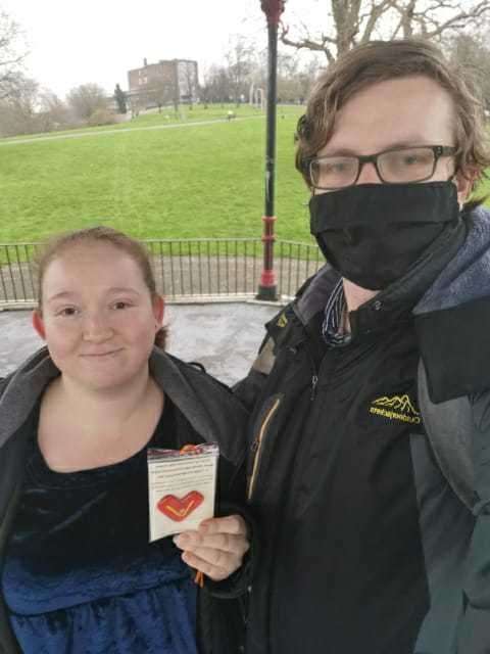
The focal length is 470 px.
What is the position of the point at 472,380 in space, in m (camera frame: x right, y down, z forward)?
(0.44, 0.10, 0.92)

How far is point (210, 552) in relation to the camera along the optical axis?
123 cm

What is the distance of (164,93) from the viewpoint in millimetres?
54062

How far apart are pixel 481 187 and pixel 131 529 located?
1454mm

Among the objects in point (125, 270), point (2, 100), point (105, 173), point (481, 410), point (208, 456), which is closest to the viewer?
point (481, 410)

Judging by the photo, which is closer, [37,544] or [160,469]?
[160,469]

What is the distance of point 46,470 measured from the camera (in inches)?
51.7

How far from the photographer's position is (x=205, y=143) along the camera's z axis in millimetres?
29766

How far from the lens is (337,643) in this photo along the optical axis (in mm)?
1184

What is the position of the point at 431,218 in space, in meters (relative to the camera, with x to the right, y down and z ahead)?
(0.46, -0.27, 1.17)

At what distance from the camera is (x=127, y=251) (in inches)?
55.1

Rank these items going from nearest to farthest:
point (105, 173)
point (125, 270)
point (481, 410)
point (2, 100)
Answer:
point (481, 410)
point (125, 270)
point (2, 100)
point (105, 173)

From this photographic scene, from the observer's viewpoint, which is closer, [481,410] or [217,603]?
[481,410]

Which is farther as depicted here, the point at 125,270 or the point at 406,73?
the point at 125,270

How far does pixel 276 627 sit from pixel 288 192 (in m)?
20.2

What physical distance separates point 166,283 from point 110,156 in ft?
66.1

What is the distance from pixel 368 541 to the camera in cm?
108

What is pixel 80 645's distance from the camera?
4.36 feet

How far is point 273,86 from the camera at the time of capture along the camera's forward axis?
6.64m

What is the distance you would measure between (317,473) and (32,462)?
0.79 metres

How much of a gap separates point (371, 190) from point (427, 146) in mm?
162

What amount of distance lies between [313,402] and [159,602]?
0.75 metres

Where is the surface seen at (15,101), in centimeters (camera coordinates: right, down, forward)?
(-1031, -1013, 2136)
